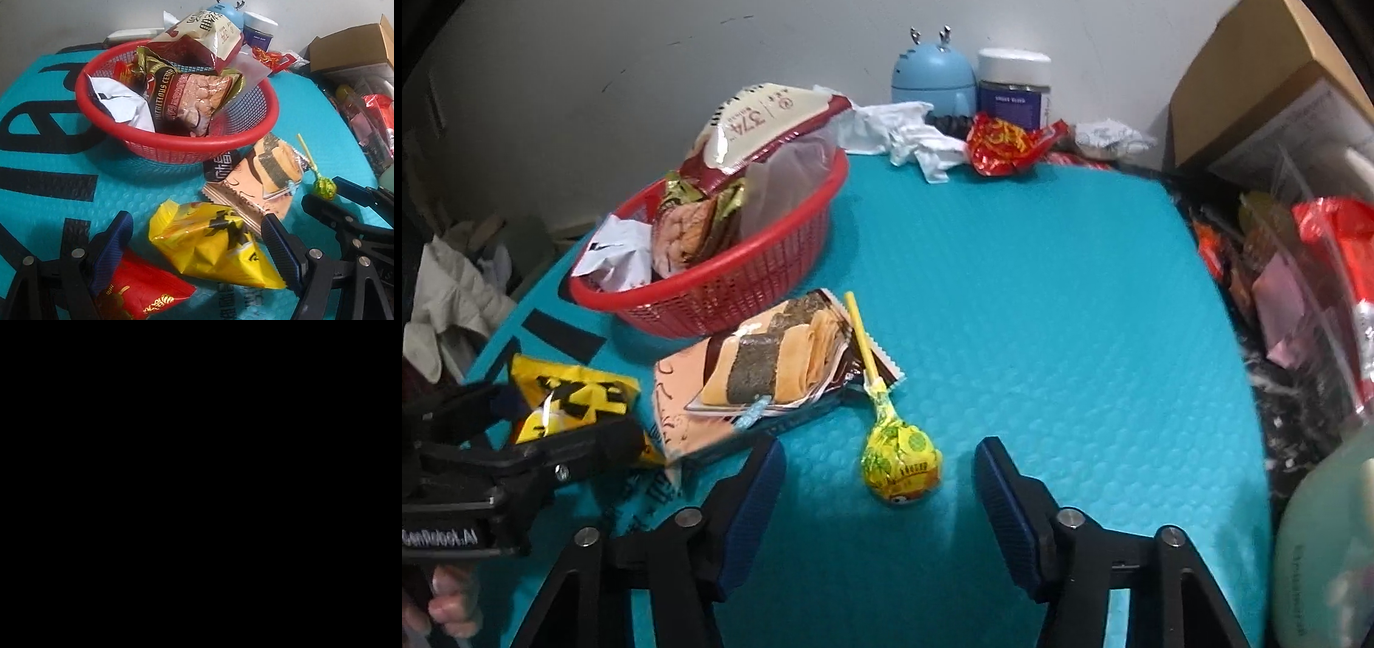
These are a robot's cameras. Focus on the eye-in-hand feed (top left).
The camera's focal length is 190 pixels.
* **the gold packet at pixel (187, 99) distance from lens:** 14 centimetres
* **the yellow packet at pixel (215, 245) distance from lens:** 8 centimetres
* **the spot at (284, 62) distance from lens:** 29 centimetres
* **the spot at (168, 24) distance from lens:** 27 centimetres
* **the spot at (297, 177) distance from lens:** 15 centimetres
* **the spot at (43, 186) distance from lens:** 12 centimetres
